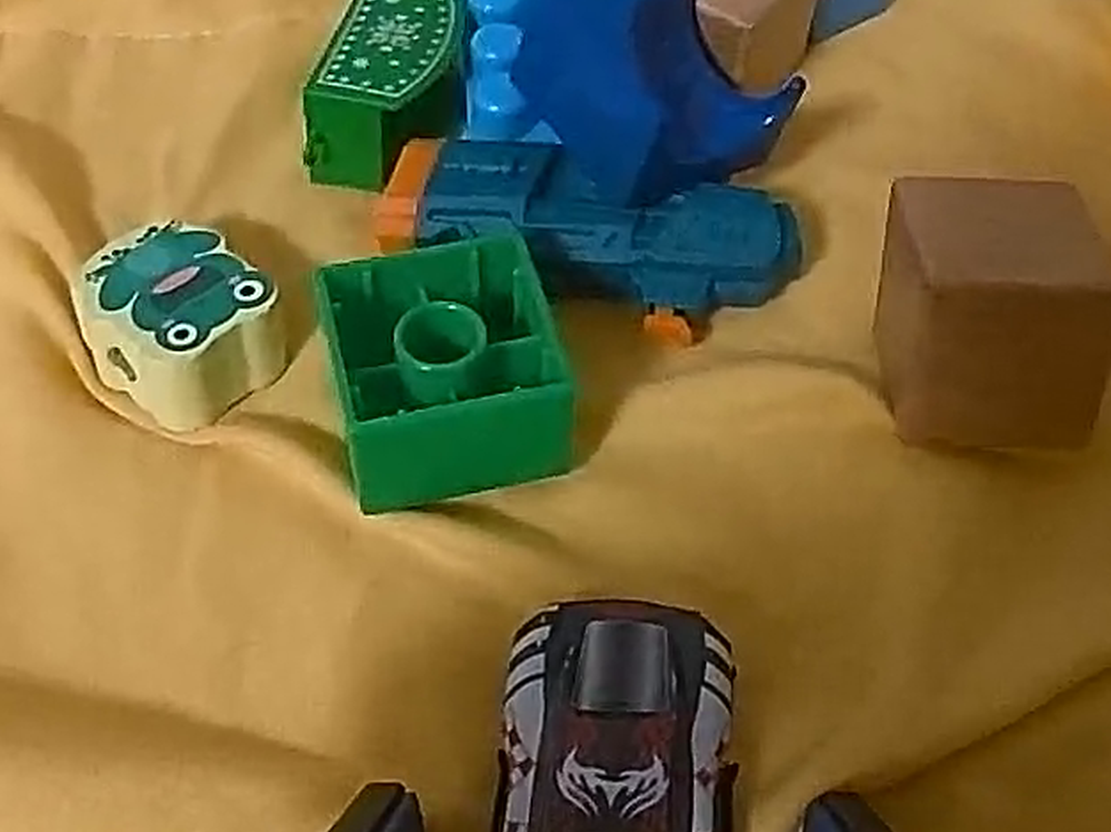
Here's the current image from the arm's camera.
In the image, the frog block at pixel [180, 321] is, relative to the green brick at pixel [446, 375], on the left.
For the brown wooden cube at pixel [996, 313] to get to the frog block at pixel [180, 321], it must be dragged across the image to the left.
